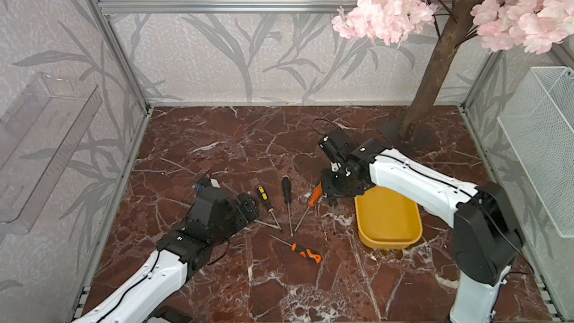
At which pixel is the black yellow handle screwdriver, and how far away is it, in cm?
(261, 189), 98.4 cm
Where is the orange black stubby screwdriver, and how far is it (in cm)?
(316, 258), 85.8 cm
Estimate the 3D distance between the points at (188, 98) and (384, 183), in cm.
86.8
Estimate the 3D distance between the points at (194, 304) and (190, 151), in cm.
46.3
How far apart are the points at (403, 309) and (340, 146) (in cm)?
42.8
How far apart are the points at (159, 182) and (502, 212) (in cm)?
88.8
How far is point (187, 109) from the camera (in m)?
1.23
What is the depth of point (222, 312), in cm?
79.9
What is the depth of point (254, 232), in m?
0.93
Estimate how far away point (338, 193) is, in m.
0.80
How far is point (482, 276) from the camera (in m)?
0.50
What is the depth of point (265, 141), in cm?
112.7
